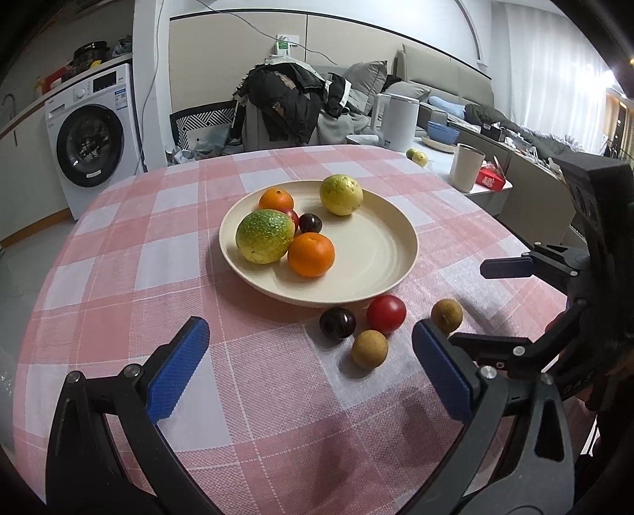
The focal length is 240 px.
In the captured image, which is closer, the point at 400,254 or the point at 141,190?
the point at 400,254

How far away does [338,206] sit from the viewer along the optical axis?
328mm

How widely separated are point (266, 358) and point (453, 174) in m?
0.88

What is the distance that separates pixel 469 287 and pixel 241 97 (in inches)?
62.06

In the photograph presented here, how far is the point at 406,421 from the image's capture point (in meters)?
0.14

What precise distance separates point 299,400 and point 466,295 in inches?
8.73

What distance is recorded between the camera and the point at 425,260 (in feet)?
0.96

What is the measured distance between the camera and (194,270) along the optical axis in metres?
0.26

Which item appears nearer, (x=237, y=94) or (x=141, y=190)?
(x=141, y=190)

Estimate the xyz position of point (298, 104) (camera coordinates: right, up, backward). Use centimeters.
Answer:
(-7.0, 81.0, -120.3)

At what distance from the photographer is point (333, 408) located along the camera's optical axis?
0.16 meters

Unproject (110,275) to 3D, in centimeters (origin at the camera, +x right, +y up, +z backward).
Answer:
(-26.2, -3.5, -23.8)

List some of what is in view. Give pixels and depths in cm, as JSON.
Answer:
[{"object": "pink-and-white checked tablecloth", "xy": [119, 285], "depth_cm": 22.9}]

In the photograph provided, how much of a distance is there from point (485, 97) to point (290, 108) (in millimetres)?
3410

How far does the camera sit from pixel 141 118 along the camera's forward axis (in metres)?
1.13

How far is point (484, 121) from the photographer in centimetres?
169.2

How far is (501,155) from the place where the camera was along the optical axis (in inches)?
40.85

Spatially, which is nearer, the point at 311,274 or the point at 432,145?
the point at 311,274
